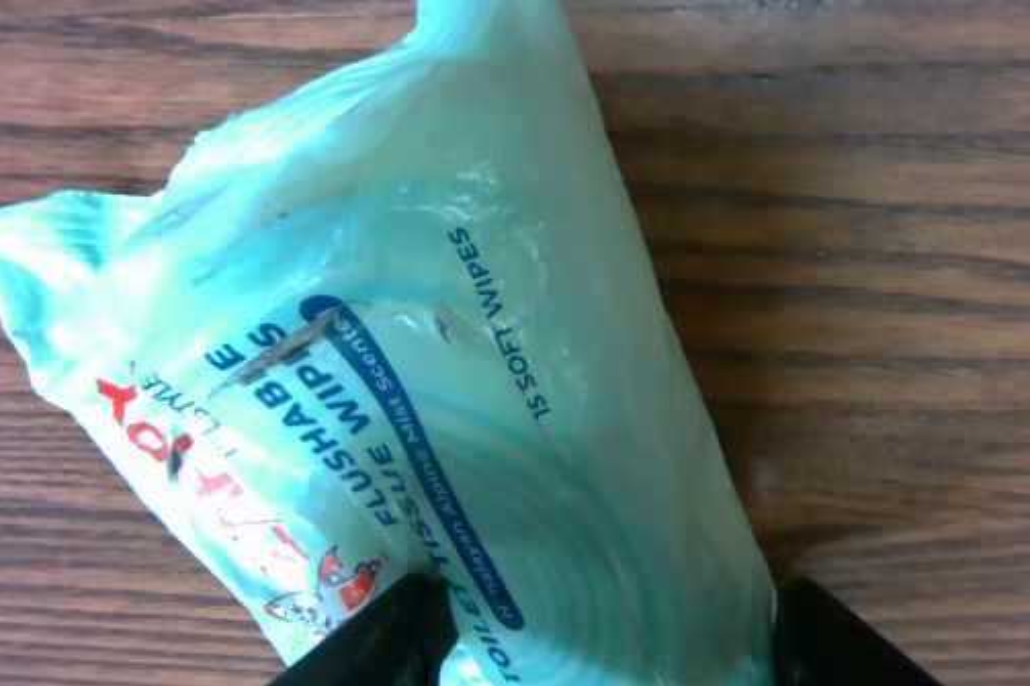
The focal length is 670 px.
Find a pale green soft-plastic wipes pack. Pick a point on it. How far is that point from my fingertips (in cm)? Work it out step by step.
Where the fingertips would meet: at (613, 609), depth ≈ 9.5 cm
Pale green soft-plastic wipes pack: at (345, 334), depth ≈ 7.6 cm
Forward = object depth - fingertip depth = 7.6 - 9.5 = -1.9 cm
Right of the fingertips ≈ -3.1 cm
Down from the fingertips ≈ -3.8 cm
Distance = √(forward² + right² + down²) = √((-1.9)² + (-3.1)² + (-3.8)²) = 5.3 cm
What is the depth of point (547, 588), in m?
0.09
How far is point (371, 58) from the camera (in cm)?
8.2
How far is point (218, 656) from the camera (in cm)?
11.9
